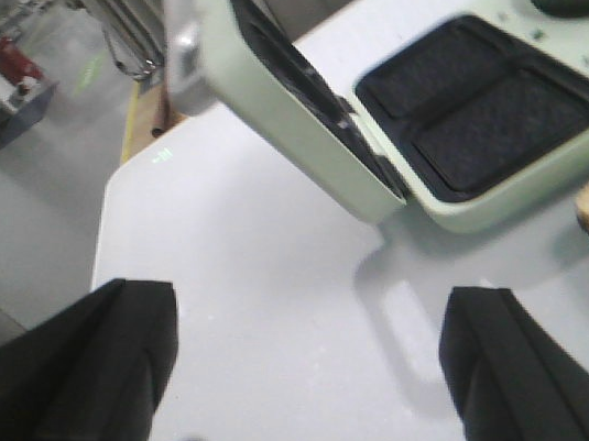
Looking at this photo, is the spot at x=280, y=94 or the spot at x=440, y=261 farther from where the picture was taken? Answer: The spot at x=440, y=261 is deeper.
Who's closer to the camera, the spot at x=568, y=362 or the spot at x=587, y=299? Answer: The spot at x=568, y=362 is closer.
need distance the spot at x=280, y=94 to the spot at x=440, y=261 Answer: It's about 8.3 inches.
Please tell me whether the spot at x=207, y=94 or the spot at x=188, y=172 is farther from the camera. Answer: The spot at x=188, y=172, by depth.
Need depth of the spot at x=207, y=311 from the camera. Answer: It's 21.6 inches away.
